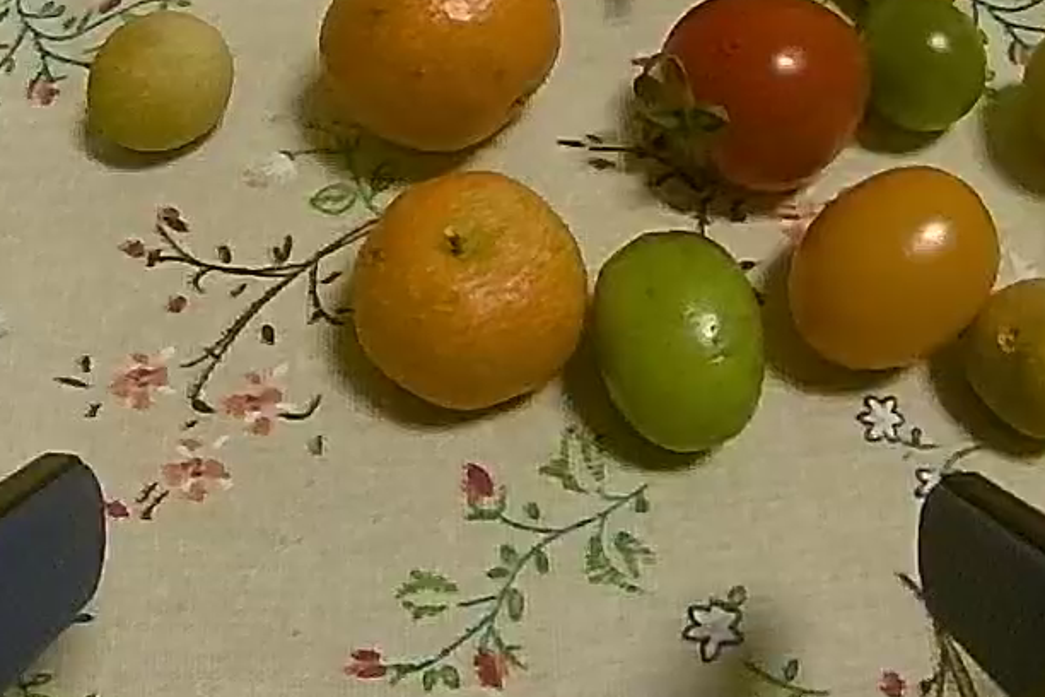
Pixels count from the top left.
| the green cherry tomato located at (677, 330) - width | 0.026 meters |
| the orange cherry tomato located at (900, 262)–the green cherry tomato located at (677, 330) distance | 0.039 meters |
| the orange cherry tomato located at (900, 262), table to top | 0.025 meters |
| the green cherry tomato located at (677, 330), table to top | 0.022 meters |
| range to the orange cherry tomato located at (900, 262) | 0.197 meters |
